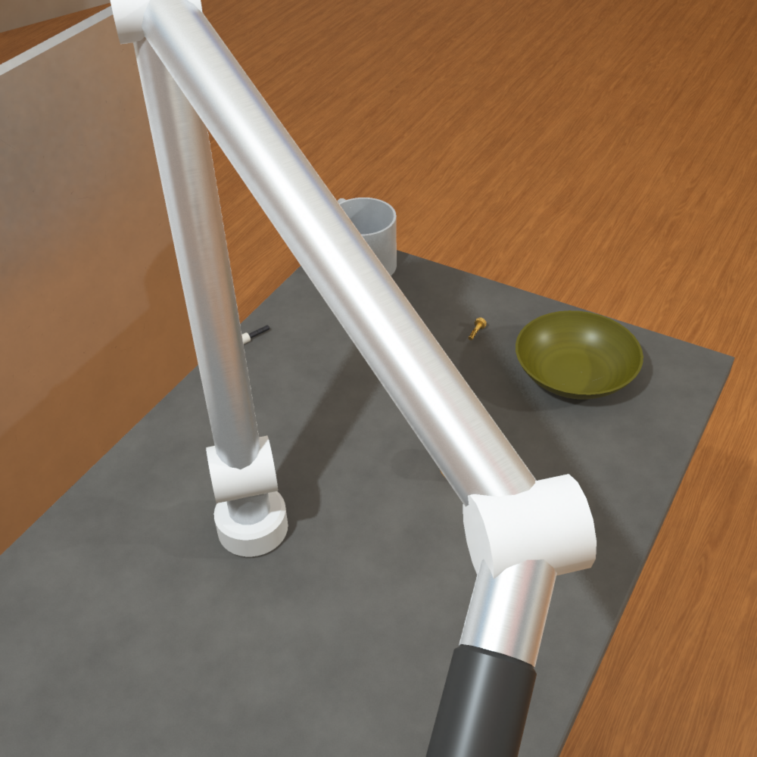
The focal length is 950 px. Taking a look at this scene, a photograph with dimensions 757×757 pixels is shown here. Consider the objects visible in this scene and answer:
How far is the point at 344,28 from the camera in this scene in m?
3.729

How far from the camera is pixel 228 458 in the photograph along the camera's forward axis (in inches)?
33.95

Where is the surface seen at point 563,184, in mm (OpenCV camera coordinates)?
(561, -589, 2873)

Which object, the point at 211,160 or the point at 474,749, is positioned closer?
the point at 474,749

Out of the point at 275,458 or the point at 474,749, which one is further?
the point at 275,458

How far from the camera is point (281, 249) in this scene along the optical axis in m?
2.661

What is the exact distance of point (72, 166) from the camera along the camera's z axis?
1.180 metres

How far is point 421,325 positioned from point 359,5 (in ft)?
11.986

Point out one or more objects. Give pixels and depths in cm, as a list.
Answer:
- bolt (478,325): 116.9 cm

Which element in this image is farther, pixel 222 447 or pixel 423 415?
pixel 222 447

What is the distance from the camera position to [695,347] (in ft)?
3.758

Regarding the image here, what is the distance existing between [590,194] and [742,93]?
0.876 metres

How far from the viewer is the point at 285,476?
1.011m

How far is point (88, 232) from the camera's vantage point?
1.244 m

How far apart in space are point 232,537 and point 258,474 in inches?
3.33

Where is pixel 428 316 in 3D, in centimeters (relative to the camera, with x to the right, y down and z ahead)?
(6.3, -7.8, 119.9)

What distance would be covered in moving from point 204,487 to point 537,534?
56.8 cm

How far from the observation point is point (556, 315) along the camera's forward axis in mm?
1141
